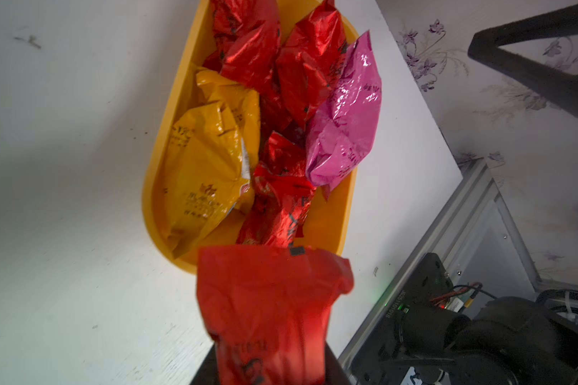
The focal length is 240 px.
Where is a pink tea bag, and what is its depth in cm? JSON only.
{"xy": [343, 125], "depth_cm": 19.7}
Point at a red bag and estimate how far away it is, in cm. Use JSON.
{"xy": [309, 61], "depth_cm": 16.6}
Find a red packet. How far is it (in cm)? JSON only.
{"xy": [285, 191], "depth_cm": 19.0}
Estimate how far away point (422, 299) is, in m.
0.328
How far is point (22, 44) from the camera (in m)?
0.184
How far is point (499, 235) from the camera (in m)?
0.434
